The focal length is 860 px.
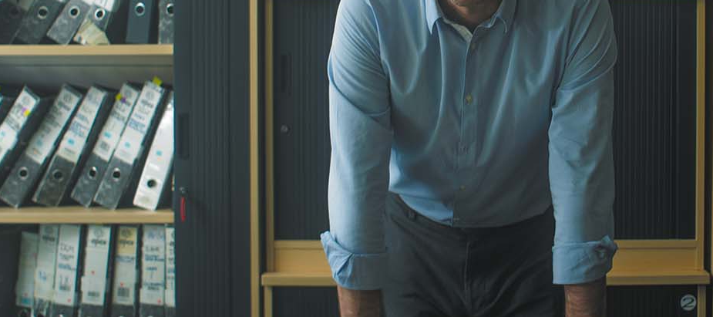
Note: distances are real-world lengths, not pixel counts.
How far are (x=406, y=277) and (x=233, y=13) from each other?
34.0 inches

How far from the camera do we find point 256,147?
87.3 inches

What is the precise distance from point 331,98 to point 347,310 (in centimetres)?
37

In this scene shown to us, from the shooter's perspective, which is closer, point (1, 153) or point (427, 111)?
point (427, 111)

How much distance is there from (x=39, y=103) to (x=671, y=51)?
1.70 metres

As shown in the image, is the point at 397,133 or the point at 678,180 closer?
the point at 397,133

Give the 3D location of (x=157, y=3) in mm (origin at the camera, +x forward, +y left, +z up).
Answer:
(2349, 515, 410)

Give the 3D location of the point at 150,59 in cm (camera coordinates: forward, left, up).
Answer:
(248, 56, 28)

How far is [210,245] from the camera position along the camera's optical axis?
2.28 metres

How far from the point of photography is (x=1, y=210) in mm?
2431

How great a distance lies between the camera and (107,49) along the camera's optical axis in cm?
230

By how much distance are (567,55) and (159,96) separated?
1.24 metres

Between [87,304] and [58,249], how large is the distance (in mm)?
179

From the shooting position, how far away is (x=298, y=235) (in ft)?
7.46

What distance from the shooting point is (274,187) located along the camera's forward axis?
226 cm

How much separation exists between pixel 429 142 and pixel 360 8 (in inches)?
11.3

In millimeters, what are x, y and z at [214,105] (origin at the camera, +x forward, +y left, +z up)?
(2242, 351, 136)

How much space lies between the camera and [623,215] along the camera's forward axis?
2.17m

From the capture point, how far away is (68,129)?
2472mm

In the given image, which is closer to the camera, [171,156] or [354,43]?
[354,43]

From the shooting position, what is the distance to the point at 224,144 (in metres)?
2.25
